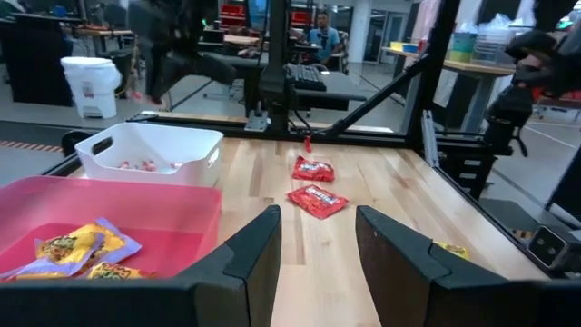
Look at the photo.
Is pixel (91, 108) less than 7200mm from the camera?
Yes.
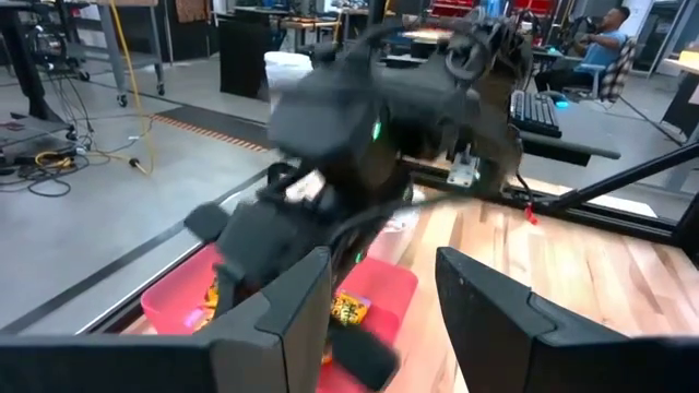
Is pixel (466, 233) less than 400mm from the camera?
No.
